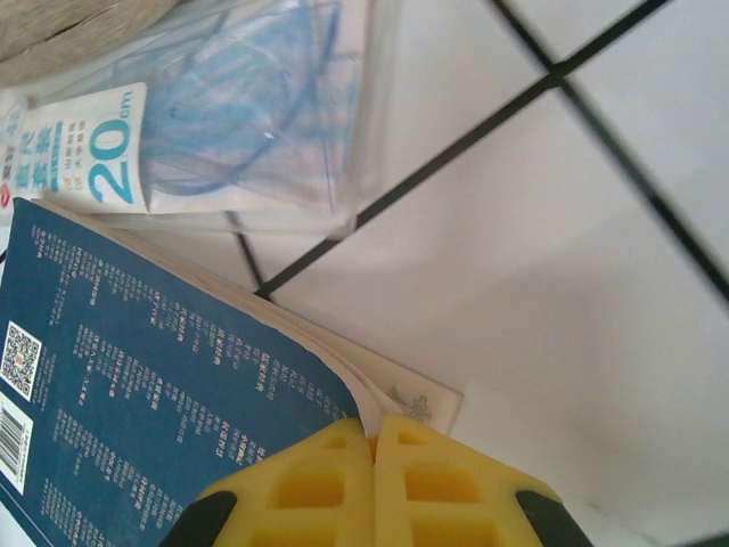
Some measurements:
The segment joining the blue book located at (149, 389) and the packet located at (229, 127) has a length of 4 inches.
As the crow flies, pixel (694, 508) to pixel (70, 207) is 9 inches.
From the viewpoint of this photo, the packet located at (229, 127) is 6 inches away.
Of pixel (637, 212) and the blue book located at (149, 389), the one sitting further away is the blue book located at (149, 389).
